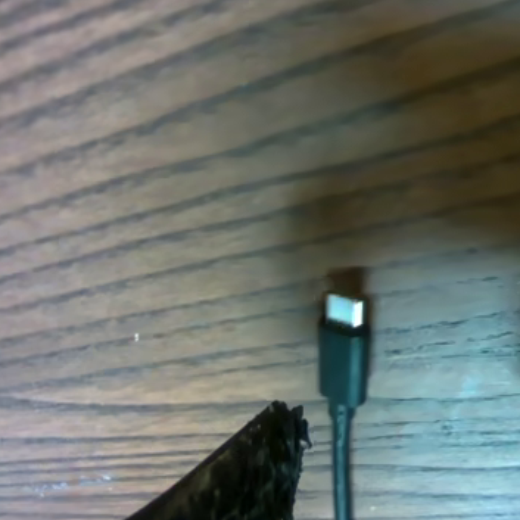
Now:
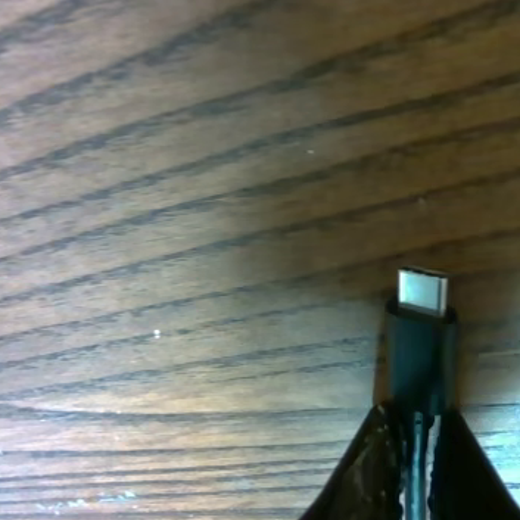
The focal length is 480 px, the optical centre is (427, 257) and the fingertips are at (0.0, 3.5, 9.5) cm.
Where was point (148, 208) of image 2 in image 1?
[135, 238]
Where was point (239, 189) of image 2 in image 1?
[203, 225]
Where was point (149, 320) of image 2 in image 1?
[131, 326]
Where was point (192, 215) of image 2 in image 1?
[167, 244]
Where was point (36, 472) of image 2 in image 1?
[27, 457]
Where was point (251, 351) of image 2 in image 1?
[212, 352]
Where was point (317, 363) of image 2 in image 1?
[265, 362]
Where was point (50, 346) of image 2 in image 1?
[49, 347]
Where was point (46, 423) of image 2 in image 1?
[39, 413]
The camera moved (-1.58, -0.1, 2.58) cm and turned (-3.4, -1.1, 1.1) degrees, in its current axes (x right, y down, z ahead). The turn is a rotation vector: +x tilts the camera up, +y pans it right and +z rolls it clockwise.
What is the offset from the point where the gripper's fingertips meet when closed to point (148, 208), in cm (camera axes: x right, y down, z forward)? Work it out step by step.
In image 1: (135, 238)
Lens distortion: small
Without the rotation = (135, 238) rotated by (3.4, 1.1, -1.1) degrees = (146, 215)
Disparity in y = 215 - 208 = 7 px, too small to triangulate
Estimated depth: about 8.0 cm
Right of the camera = (x - centre x) * depth / focal length = (148 - 427) * 8.0 / 480 = -4.7 cm
Down from the camera = (y - centre y) * depth / focal length = (208 - 257) * 8.0 / 480 = -0.8 cm
Offset = (right, down, depth) - fingertips = (-4.7, -0.8, 8.0) - (0.0, 3.5, 9.5) = (-4.7, -4.3, -1.5) cm
Between the fingers? no
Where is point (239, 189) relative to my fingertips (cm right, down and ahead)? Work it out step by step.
In image 1: (203, 225)
Lens distortion: small
Without the rotation = (203, 225) rotated by (3.4, 1.1, -1.1) degrees = (212, 201)
Disparity in x = 212 - 239 = -27 px
Pixels from centre = 212 - 427 = -215 px
Depth = (focal length * move right - pixels from centre * move ahead) / disparity = (480 * (-1.58) - (-215) * 2.58) / (-27) = (-758.4 - (-554.7)) / (-27) = -203.7 / (-27) = 7.5 cm
Right of the camera = (x - centre x) * depth / focal length = (239 - 427) * 7.5 / 480 = -2.9 cm
Down from the camera = (y - centre y) * depth / focal length = (189 - 257) * 7.5 / 480 = -1.1 cm
Offset = (right, down, depth) - fingertips = (-2.9, -1.1, 7.5) - (0.0, 3.5, 9.5) = (-2.9, -4.6, -2.0) cm
Between the fingers? no
